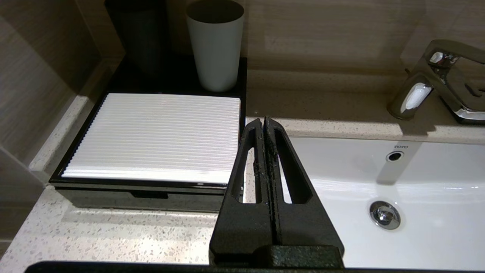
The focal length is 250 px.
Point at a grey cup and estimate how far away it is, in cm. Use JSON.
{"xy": [214, 15], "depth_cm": 33.9}
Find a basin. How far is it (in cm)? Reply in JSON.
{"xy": [430, 183], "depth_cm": 49.7}
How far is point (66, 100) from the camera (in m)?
0.369
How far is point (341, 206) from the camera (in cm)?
48.3
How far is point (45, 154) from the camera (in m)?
0.320
